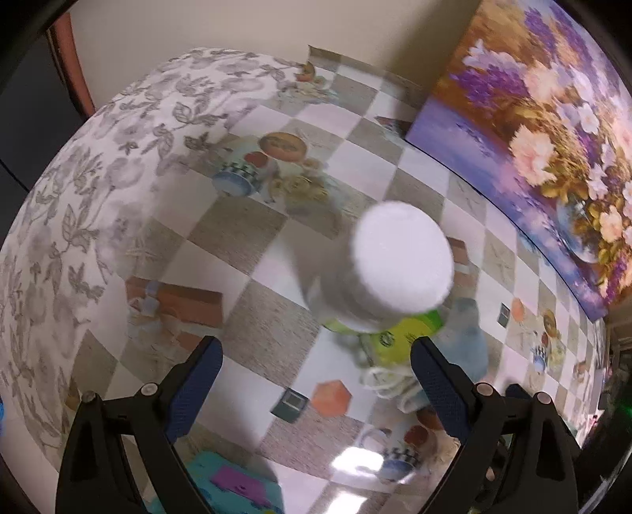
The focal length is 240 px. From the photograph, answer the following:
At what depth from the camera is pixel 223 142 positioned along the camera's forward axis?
8.69 inches

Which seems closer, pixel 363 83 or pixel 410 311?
pixel 410 311

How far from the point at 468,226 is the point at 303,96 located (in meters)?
0.27

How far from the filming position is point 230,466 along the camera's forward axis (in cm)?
13.0

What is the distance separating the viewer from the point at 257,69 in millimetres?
276

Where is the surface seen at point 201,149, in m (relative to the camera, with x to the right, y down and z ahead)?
(-0.121, -0.130, 0.214)

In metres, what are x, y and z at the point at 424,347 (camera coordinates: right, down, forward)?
(0.049, 0.034, 0.097)

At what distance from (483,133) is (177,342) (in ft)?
1.25

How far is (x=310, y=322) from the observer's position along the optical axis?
181 mm

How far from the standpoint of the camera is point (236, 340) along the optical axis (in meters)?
0.17

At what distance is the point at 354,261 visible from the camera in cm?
9.0

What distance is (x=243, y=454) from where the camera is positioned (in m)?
0.14

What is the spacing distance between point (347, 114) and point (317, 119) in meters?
0.04

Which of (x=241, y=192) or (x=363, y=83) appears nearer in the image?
(x=241, y=192)

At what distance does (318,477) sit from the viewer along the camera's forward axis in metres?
0.14

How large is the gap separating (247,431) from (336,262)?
0.14m

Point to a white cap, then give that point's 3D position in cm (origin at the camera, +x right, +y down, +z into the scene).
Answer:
(402, 260), at (3.5, -0.4, 9.3)

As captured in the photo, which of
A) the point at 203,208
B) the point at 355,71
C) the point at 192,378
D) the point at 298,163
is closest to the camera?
the point at 192,378
